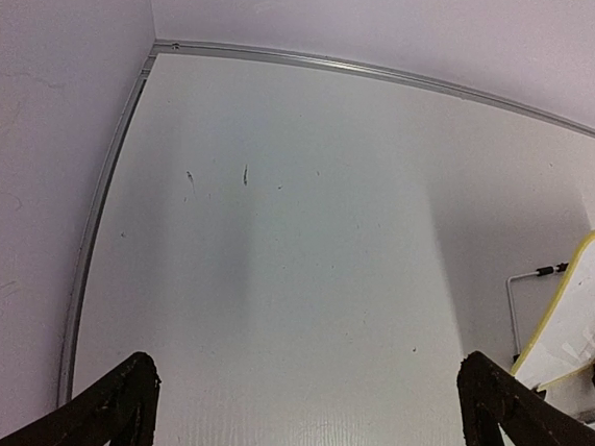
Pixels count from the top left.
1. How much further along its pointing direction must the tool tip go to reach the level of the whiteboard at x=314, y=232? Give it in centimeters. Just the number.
26.1
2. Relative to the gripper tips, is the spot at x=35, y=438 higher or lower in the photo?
lower
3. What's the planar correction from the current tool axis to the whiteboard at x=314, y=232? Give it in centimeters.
right by 0.2, down by 11.2
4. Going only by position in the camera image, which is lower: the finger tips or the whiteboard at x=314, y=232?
the finger tips
